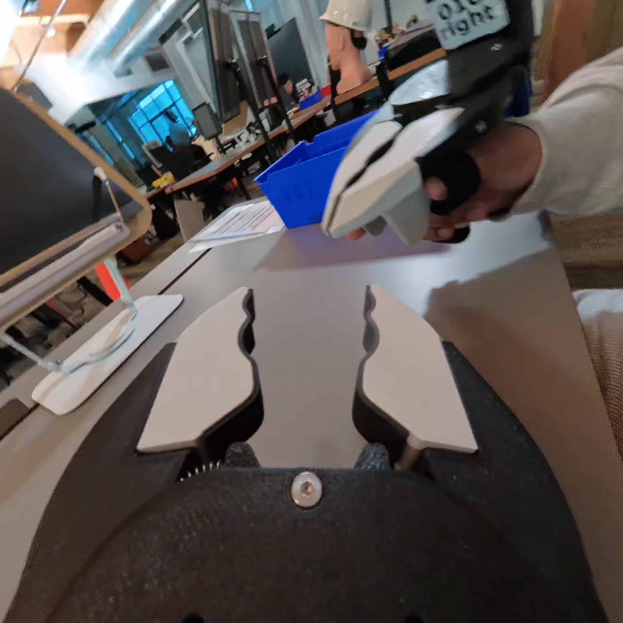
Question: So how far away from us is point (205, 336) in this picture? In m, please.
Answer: Depth: 0.09 m.

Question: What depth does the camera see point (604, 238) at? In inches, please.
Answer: Maybe 44 in.

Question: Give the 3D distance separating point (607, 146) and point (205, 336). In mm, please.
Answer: approx 282 mm

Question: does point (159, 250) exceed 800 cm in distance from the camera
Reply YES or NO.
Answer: NO.

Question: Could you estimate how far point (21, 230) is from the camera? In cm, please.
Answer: 29 cm from the camera.

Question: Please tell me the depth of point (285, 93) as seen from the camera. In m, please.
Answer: I'd say 3.56 m.

